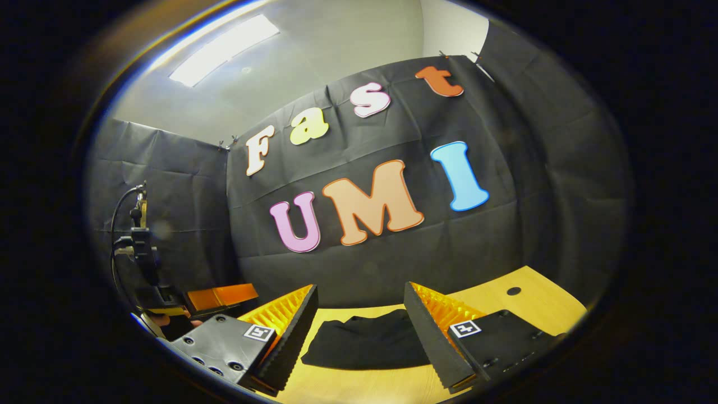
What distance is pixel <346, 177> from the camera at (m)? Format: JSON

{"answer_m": 0.739}

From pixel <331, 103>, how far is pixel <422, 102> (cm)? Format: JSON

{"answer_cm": 43.8}

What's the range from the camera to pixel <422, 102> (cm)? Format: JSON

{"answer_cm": 61.8}

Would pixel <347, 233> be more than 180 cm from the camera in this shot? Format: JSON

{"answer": false}

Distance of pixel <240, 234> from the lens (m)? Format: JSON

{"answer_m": 0.972}

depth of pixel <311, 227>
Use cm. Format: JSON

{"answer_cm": 80.5}

